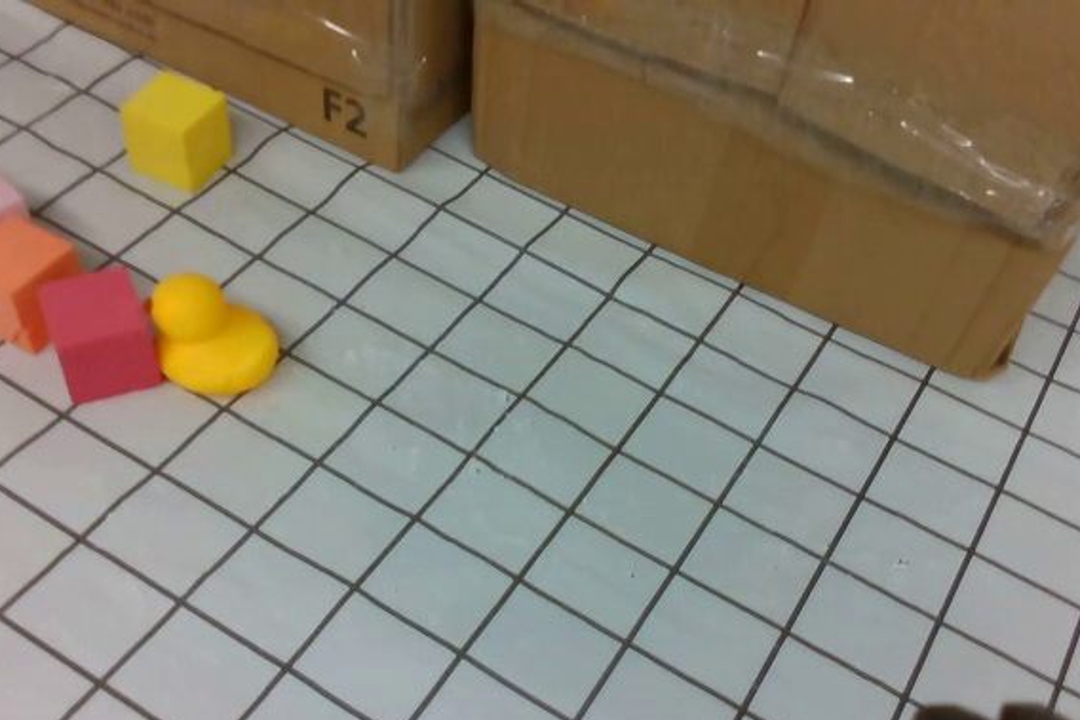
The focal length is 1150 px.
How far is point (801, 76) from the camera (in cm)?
44.0
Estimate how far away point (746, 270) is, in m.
0.534
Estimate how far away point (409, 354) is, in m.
0.496
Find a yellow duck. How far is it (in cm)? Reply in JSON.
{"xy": [219, 350], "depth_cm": 46.2}
